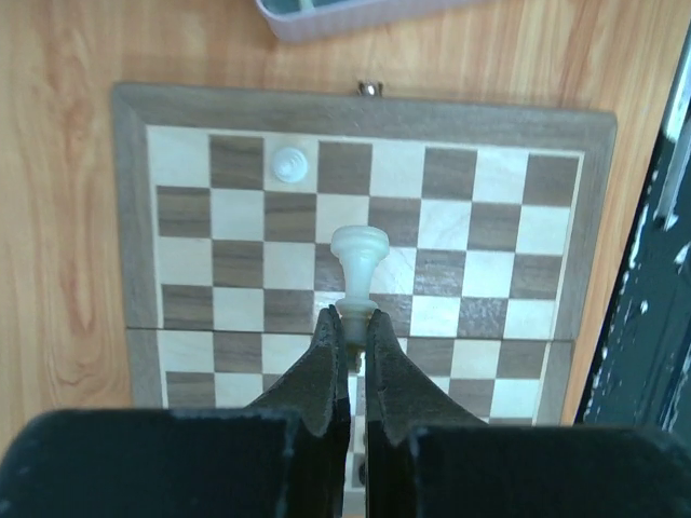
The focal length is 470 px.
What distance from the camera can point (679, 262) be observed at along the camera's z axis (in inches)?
12.41

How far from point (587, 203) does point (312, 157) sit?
16.8cm

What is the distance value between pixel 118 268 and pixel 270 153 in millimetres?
131

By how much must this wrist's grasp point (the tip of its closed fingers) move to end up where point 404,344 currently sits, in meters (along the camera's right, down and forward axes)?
(0.034, 0.036, 0.150)

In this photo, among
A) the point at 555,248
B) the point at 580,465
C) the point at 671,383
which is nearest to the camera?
the point at 580,465

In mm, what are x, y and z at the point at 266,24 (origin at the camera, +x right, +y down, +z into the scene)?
(-46, -136, 273)

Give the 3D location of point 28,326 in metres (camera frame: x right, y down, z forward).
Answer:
(-0.212, 0.045, 0.319)

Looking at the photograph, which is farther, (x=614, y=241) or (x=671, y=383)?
(x=671, y=383)

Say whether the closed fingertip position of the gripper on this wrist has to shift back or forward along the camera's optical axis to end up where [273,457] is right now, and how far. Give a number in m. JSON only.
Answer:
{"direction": "back", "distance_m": 0.117}

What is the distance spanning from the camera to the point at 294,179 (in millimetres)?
268

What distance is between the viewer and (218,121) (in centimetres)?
26.3

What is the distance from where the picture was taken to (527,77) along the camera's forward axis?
28.2 cm

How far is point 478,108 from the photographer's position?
263mm

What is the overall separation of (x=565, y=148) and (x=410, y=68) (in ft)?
0.339

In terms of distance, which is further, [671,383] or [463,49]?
[671,383]

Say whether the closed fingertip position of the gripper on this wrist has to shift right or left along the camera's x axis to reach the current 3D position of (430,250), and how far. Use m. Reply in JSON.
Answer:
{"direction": "right", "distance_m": 0.047}

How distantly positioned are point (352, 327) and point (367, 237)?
3.8 centimetres

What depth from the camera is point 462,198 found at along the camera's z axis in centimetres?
27.6

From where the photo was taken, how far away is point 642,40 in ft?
0.910

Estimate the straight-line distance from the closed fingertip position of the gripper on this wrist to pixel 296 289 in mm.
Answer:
144

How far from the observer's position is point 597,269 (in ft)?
1.035

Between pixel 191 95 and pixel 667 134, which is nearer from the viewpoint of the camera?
pixel 191 95

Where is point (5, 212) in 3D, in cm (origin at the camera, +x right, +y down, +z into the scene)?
(-21.2, -2.9, 29.8)

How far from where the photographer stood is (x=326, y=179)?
0.272 metres

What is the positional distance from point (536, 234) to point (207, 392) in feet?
0.758

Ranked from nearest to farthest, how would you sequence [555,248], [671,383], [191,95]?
[191,95], [555,248], [671,383]

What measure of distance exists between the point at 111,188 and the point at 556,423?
0.332m
